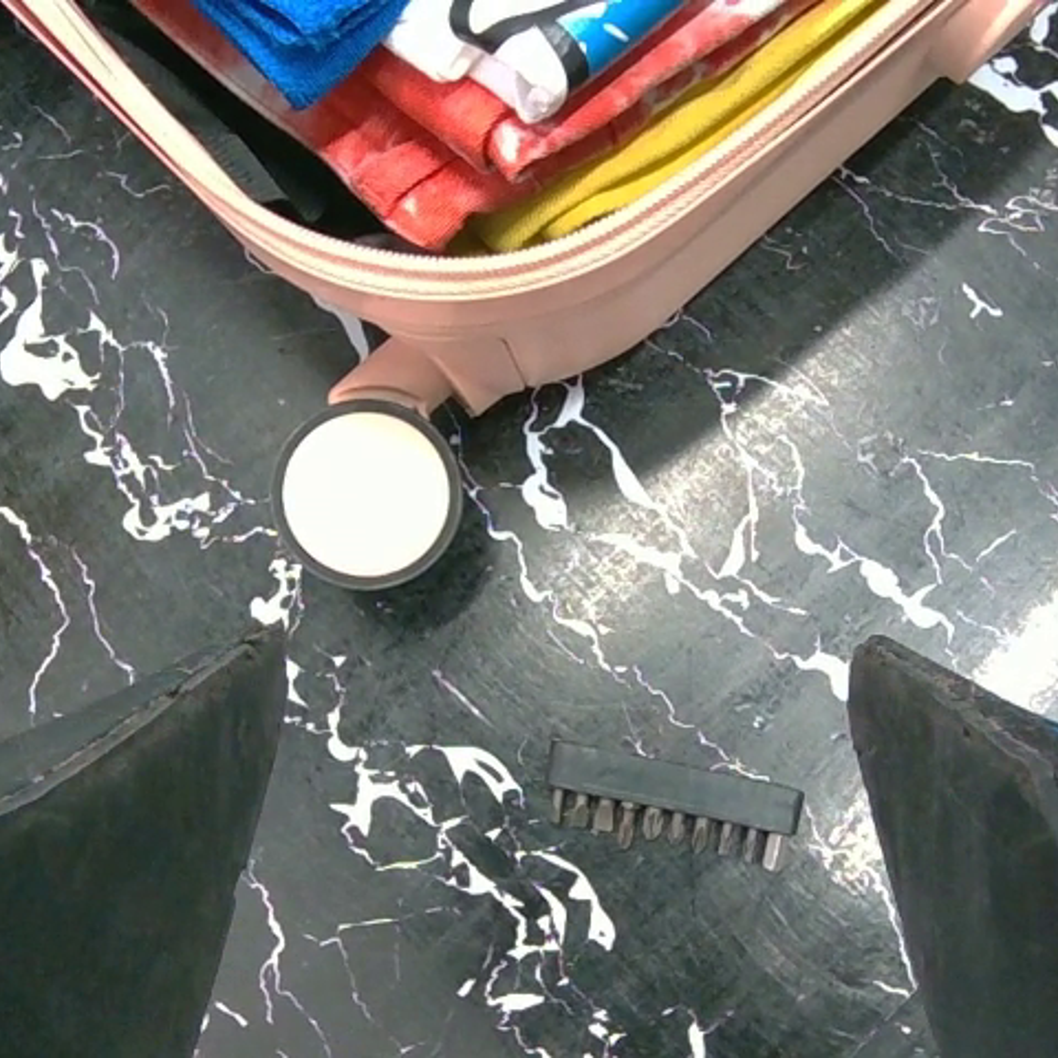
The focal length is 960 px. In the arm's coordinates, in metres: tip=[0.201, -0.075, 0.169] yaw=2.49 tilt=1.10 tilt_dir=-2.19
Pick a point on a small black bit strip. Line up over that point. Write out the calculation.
Small black bit strip: pixel (624, 794)
Spot straight below the gripper: (600, 705)
Offset right in the image ≈ 0.007 m
Offset up in the image ≈ -0.027 m
Image right, in the arm's axes = (cos(yaw), sin(yaw)) = (cos(2.49), sin(2.49)) = (-0.795, 0.606)
Image up, in the arm's axes = (-sin(yaw), cos(yaw)) = (-0.606, -0.795)
Move = offset right * image right + offset up * image up = 0.007 * (-0.795, 0.606) + (-0.027) * (-0.606, -0.795) = (0.011, 0.026) m
Goal = tip + move = (0.201, -0.075) + (0.011, 0.026) = (0.212, -0.049) m
Length of the move = sqrt(0.011^2 + 0.026^2) = 0.028 m
Lined up to begin with (within 0.02 m)? 0.028 >= 0.02, so no
